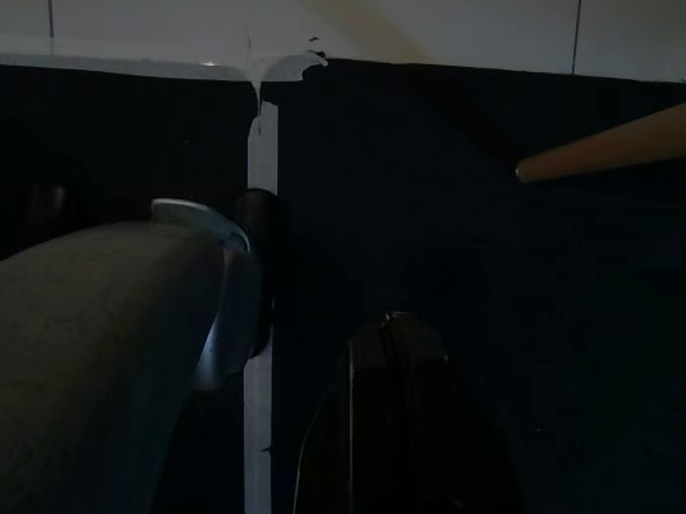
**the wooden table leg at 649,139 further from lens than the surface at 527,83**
Nope

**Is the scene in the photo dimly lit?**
Yes, it is dimly lit.

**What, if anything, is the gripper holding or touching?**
The gripper does not appear to be holding or touching anything.

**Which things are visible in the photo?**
Wooden leg, grey curved leg with caster, dark floor, white strip, pale tiles, dark gripper

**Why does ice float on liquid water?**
Ice floats because it is less dense than liquid water.

